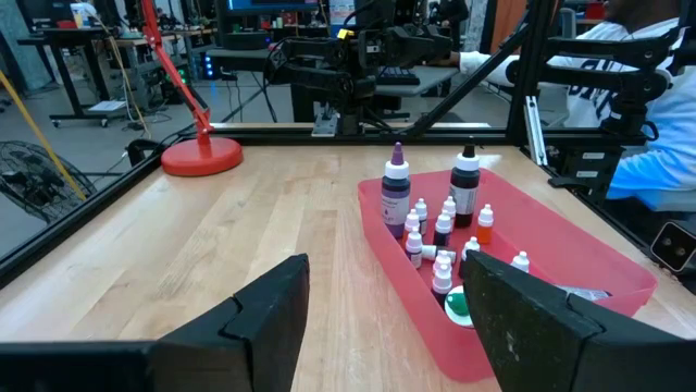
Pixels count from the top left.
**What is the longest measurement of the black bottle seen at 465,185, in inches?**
4.2in.

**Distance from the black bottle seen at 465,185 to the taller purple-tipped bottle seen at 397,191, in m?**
0.094m.

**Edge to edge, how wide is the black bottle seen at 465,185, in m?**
0.034m.

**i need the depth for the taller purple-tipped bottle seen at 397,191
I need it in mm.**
420mm.

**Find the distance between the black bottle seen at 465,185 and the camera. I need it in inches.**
17.5in.

